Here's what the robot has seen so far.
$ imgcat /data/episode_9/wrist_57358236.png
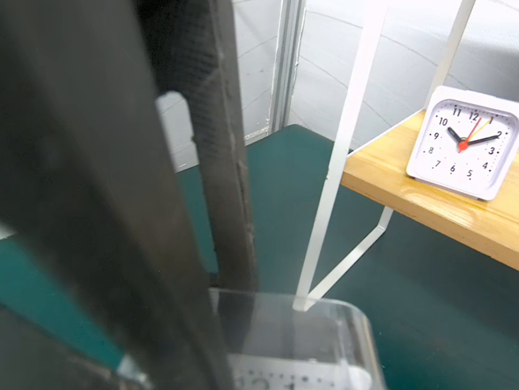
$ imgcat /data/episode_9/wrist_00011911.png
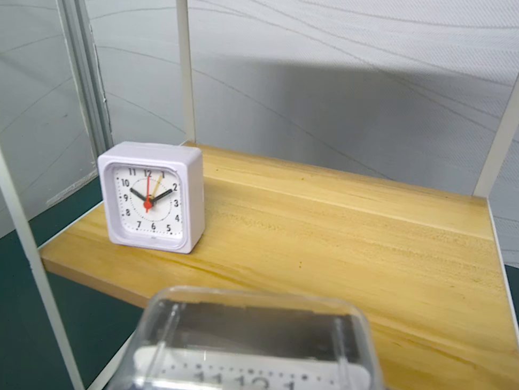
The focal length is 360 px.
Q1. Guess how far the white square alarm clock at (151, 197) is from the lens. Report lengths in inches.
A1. 8.8

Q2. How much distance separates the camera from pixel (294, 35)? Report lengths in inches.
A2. 19.0

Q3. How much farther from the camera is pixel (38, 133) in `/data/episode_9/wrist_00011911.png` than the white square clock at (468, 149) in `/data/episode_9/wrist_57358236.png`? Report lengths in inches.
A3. 12.9

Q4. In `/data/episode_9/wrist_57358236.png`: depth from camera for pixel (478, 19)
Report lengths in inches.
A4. 20.2

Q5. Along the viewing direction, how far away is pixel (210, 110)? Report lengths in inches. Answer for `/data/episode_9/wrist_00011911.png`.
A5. 22.8

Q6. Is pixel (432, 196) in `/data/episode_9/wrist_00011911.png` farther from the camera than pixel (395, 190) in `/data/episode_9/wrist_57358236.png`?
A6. yes

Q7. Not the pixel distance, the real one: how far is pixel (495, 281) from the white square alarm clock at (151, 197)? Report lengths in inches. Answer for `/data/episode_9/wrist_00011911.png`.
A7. 8.5

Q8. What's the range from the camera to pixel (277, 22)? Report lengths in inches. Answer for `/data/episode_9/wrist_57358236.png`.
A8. 26.3

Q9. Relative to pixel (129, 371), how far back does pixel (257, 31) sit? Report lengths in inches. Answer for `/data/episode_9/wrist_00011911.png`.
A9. 16.7

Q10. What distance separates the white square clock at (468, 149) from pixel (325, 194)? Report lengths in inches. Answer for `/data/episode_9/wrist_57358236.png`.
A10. 3.9

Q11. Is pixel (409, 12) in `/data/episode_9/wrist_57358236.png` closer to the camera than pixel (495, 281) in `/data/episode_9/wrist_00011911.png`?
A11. no

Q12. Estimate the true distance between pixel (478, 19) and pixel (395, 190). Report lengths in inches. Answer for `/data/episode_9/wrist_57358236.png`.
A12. 15.2

